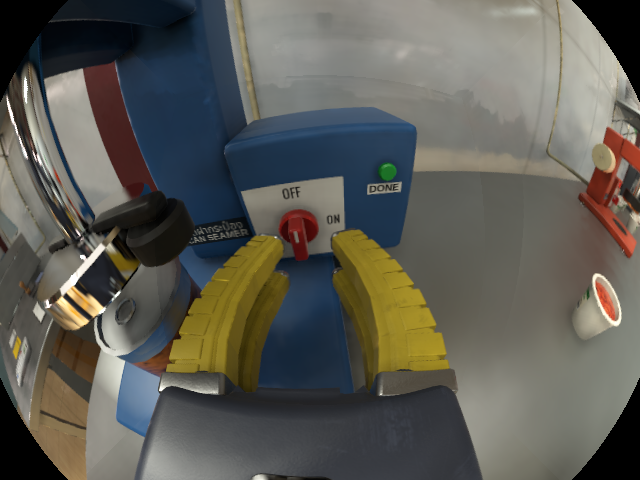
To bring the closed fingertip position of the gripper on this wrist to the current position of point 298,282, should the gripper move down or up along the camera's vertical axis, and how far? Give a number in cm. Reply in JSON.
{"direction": "down", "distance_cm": 2.8}

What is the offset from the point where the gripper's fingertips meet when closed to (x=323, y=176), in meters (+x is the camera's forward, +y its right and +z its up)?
(0.018, 0.010, 0.067)

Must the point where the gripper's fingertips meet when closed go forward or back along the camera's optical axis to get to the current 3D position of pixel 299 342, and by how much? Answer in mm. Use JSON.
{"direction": "forward", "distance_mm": 19}

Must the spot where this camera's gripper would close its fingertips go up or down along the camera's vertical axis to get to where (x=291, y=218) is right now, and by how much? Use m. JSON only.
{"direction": "up", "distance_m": 0.034}

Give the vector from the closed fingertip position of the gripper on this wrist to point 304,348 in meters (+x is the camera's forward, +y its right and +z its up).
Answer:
(0.015, -0.005, -0.075)

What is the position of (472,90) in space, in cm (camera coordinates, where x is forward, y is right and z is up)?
(38.8, 44.9, 44.0)

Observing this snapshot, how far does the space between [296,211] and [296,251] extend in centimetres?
3.4

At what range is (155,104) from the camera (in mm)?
114

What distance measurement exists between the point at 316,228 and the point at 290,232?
32 mm

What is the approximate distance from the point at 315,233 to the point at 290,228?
0.033 metres

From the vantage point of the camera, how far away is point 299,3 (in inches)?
9.83

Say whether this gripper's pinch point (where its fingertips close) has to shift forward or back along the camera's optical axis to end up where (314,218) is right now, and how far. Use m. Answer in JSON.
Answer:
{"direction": "forward", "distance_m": 0.036}

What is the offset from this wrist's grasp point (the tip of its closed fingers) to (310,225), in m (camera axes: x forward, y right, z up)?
(0.036, -0.001, 0.029)

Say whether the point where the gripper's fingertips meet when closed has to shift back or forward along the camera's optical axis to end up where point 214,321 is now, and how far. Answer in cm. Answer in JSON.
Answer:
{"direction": "back", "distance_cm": 7.4}

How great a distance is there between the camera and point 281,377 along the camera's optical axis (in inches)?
5.60

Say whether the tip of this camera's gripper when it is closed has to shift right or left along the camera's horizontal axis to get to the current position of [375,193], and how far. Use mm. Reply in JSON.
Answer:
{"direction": "right", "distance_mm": 57}

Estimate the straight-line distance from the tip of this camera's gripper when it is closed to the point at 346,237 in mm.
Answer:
34

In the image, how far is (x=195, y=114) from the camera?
131mm

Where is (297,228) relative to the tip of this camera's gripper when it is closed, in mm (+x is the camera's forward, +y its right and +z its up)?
(15, -10, 25)

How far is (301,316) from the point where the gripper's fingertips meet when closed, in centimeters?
6.7
